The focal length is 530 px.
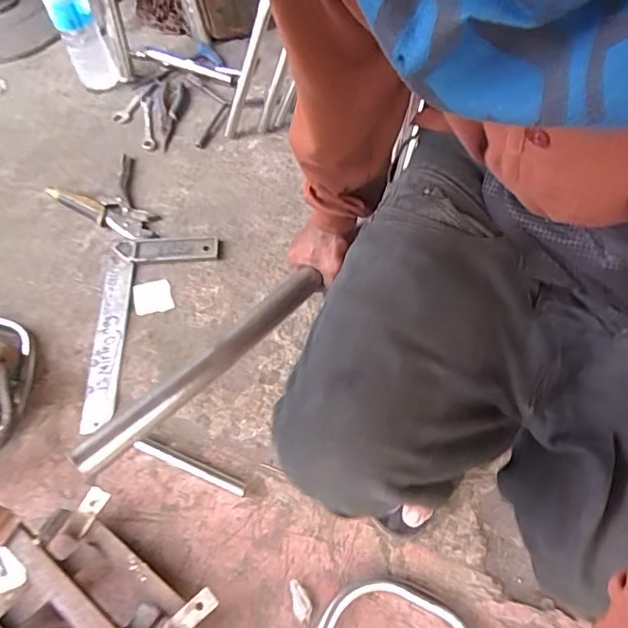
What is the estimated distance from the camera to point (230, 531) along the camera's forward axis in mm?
708

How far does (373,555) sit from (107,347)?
519mm

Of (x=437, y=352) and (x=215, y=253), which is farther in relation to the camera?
(x=215, y=253)

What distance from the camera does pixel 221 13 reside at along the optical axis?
127.3 centimetres

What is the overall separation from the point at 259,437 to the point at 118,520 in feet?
0.705

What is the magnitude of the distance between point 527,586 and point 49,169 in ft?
3.640

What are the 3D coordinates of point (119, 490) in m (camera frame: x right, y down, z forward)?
(-0.267, 0.243, 0.734)

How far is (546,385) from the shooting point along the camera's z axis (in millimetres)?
414

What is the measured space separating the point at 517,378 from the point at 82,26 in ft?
3.677

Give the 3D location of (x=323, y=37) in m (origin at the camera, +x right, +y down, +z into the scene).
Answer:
(0.007, -0.182, 0.357)

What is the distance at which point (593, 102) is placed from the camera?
143 millimetres

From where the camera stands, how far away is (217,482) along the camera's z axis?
0.747 meters

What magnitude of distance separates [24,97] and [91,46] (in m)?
0.209

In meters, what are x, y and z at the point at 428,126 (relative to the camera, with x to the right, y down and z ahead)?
(0.104, -0.169, 0.483)

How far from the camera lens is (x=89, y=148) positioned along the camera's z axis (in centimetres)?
113.1

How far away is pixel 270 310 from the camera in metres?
0.632

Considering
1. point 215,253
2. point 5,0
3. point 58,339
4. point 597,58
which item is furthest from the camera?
point 5,0

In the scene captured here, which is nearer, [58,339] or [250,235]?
[58,339]

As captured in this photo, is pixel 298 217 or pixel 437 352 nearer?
pixel 437 352

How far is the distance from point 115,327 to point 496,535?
0.660 metres

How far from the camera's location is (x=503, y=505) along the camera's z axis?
71.7 cm

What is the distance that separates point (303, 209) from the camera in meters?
1.013

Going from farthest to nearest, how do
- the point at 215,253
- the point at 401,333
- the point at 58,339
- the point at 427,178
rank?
the point at 215,253 > the point at 58,339 > the point at 427,178 > the point at 401,333
